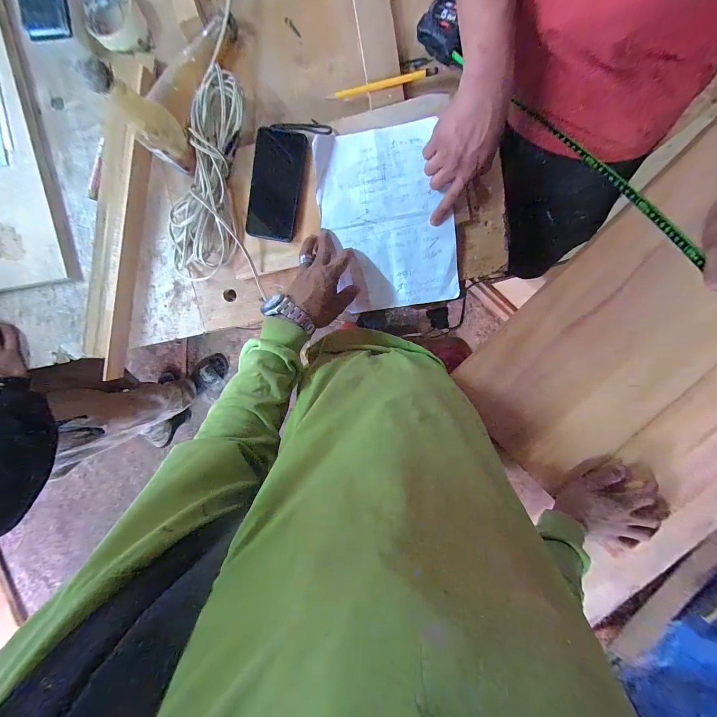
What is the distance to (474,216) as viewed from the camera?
511 millimetres

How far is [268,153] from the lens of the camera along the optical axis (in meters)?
0.485

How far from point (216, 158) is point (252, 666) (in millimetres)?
572

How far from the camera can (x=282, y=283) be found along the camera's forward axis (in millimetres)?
535

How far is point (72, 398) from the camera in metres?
0.625

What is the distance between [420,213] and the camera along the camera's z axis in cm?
49.3

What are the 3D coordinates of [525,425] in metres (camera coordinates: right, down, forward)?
(0.271, 0.110, 0.497)

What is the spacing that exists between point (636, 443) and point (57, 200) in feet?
3.426

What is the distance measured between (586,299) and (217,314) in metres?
0.598

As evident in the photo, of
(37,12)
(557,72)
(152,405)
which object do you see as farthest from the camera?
(152,405)

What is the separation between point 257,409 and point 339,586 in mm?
253

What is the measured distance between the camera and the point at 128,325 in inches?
21.23

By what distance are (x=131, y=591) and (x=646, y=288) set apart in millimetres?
660

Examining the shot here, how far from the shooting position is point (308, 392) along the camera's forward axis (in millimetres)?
388

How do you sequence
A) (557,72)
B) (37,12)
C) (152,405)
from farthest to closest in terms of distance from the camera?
(152,405), (37,12), (557,72)

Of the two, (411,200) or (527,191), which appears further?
(527,191)

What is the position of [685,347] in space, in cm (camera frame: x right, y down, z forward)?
(49.0, -1.7, 45.8)

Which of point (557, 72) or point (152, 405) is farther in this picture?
point (152, 405)

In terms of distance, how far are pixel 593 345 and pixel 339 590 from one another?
0.518 meters

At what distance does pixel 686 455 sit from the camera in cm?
48.7

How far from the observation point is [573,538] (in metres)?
0.434

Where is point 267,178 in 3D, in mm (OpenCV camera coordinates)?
(-147, -291, 493)

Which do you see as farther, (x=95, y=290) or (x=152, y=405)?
(x=152, y=405)
